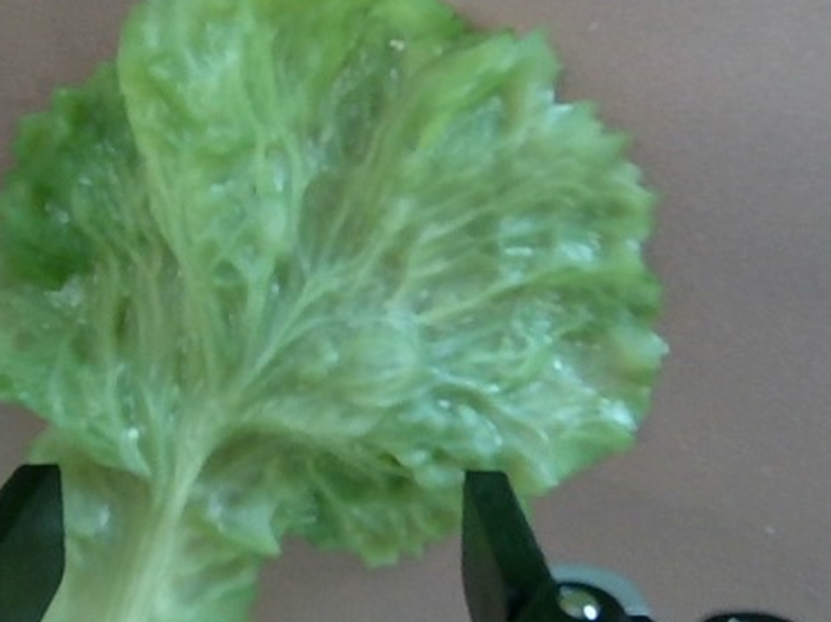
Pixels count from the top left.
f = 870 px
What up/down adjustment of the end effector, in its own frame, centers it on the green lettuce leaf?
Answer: 2.0 in up.
